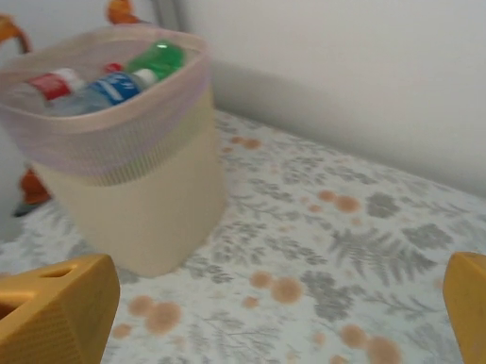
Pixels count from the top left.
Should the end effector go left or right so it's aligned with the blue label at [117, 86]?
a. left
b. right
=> a
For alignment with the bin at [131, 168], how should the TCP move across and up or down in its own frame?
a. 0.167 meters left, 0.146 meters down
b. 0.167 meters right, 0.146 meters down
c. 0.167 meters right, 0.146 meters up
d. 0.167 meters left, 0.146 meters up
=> a
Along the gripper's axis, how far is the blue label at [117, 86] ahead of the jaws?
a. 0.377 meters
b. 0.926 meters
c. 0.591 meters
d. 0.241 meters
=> a
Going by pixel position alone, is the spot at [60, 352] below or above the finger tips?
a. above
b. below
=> b
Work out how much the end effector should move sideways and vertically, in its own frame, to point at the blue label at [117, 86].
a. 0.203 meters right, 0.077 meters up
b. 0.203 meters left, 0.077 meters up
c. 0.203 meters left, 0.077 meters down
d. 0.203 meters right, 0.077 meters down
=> c
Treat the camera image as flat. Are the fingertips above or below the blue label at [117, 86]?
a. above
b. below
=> b
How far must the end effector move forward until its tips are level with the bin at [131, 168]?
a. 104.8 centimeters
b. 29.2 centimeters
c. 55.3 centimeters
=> b
